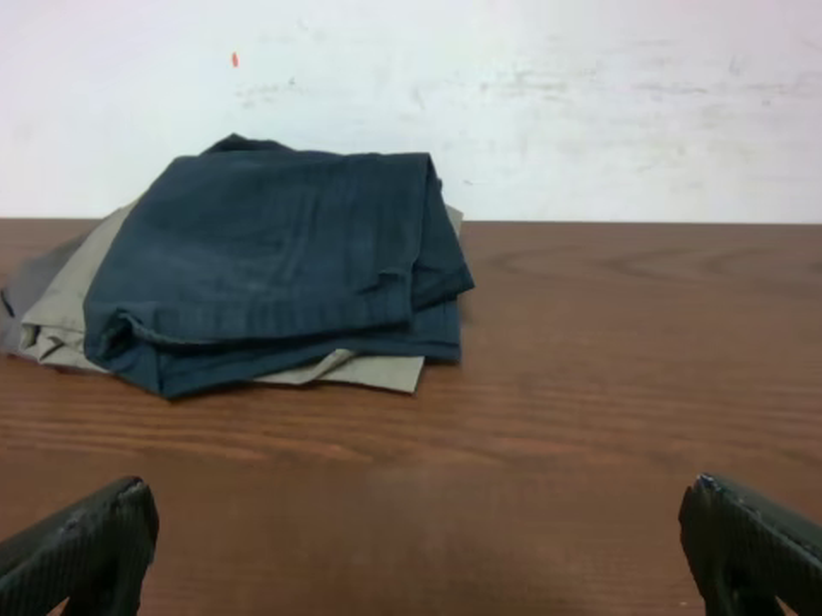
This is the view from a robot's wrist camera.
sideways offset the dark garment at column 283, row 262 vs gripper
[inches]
left: 3.8 in
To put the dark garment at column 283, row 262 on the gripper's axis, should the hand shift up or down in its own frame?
down
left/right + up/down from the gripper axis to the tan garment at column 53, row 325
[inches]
left: 10.2 in / down: 4.3 in
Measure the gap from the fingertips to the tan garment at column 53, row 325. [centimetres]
roughly 39.2 cm
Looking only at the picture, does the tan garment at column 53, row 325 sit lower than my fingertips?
no
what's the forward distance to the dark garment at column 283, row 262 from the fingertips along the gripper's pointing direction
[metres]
roughly 0.290 m
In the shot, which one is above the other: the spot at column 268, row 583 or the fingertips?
the fingertips
